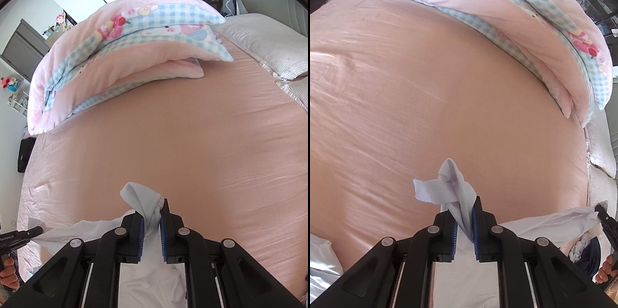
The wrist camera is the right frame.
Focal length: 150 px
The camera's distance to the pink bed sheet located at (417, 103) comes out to 0.279 m.
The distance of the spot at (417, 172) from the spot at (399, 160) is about 0.039 m.
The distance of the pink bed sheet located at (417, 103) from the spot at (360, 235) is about 0.268 m.
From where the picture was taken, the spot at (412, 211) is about 0.230 m away.
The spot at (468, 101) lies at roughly 0.329 m from the camera.
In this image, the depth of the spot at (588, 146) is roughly 0.573 m.
